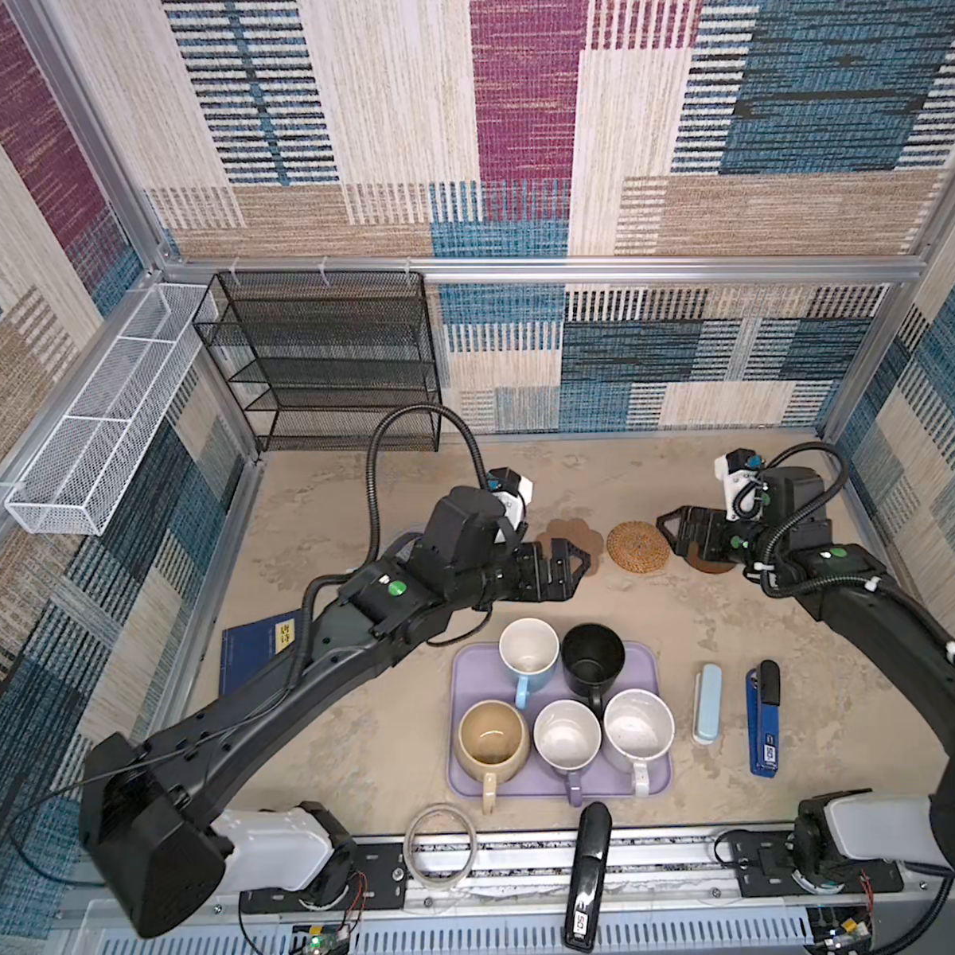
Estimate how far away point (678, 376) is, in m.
1.163
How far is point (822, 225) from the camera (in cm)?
93.1
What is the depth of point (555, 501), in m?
1.122
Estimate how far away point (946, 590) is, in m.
0.949
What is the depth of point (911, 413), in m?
1.012
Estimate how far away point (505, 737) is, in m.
0.844
